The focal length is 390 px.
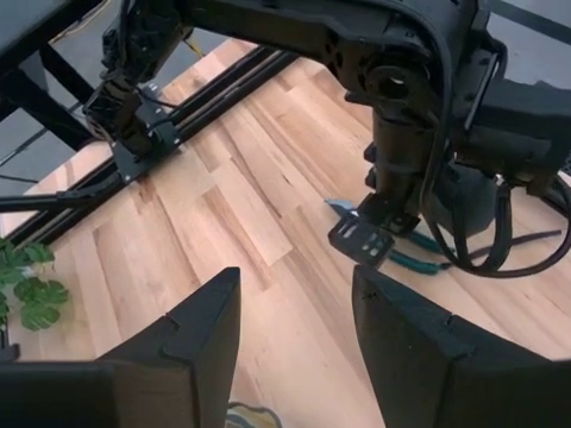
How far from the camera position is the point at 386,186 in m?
0.355

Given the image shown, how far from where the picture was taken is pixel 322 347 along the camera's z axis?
1.430 ft

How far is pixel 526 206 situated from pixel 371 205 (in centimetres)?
19.0

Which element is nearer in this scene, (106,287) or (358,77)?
(358,77)

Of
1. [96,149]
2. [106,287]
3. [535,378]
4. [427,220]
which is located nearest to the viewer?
[535,378]

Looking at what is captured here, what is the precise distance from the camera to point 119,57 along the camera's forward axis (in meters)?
0.350

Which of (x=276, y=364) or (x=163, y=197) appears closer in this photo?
(x=276, y=364)

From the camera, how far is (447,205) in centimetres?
32.7

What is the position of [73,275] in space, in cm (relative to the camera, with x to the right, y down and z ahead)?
(-35.4, 10.2, 61.9)

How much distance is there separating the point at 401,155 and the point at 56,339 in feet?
1.856

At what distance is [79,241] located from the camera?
65.2cm

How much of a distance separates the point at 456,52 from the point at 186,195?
46.7 cm

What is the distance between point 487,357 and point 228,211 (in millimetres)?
527

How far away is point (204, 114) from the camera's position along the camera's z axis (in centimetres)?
67.7

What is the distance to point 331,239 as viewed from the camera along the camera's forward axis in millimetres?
372

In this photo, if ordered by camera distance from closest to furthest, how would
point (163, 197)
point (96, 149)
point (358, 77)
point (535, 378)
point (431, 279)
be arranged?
point (535, 378) → point (358, 77) → point (431, 279) → point (163, 197) → point (96, 149)

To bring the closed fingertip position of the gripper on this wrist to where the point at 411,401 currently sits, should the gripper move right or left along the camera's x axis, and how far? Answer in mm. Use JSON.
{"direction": "right", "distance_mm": 20}

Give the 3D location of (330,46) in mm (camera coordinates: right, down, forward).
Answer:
(29, -108, 253)

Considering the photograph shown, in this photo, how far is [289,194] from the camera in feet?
1.810

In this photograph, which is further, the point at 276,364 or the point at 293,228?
the point at 293,228

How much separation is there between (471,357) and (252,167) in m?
0.554

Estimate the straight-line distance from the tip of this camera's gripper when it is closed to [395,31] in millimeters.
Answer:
181

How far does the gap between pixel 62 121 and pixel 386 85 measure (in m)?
1.072

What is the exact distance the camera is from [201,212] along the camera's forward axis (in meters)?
0.591

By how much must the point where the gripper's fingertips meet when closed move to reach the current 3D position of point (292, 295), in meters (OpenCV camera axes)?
(0.003, 0.081, 0.368)

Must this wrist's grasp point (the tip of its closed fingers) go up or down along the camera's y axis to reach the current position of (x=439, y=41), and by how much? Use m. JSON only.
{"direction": "up", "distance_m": 0.117}

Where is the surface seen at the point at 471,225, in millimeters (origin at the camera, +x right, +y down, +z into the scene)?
(153, 9, 327)
